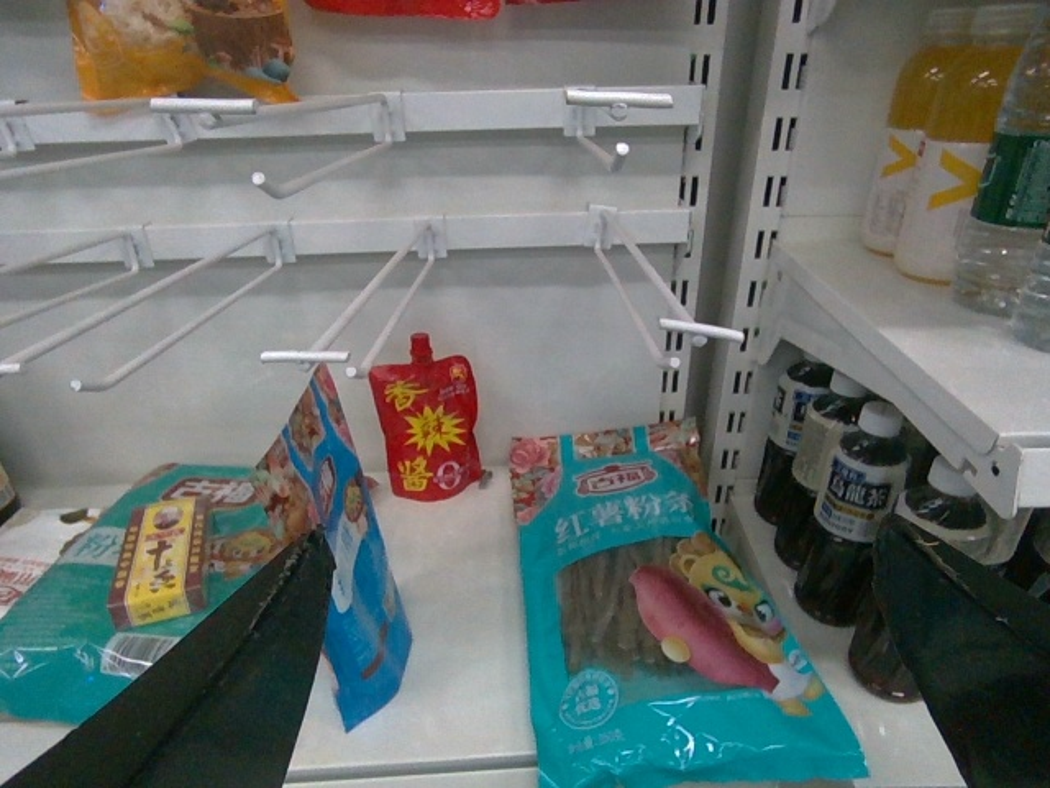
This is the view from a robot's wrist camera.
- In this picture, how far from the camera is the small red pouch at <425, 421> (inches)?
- 25 inches
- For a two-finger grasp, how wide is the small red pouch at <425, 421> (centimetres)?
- 10 centimetres
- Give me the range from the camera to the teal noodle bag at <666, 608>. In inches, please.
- 19 inches
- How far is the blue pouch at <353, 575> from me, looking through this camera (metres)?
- 0.44 metres
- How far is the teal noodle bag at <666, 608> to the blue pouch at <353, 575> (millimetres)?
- 223 millimetres
